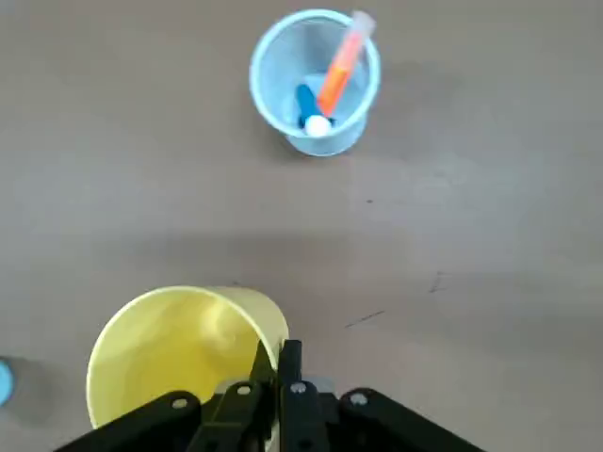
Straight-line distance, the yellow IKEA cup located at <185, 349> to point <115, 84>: 30.9cm.
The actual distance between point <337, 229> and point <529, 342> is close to 20.0cm.
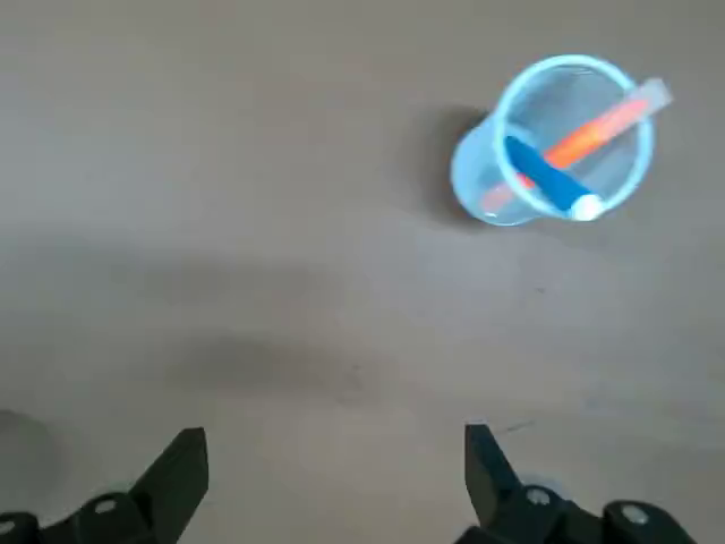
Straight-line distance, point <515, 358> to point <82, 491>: 34.5cm.
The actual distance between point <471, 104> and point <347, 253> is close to 14.7cm.
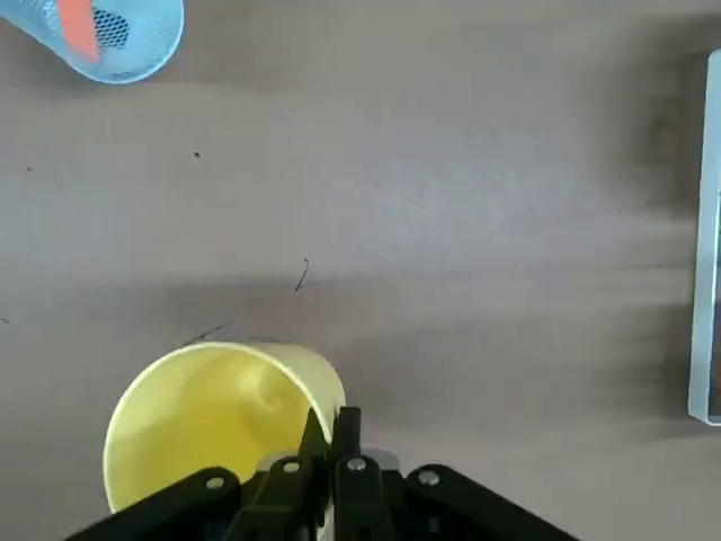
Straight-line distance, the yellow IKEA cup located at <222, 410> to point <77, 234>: 15.5cm.
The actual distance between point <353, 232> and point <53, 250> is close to 18.5cm.
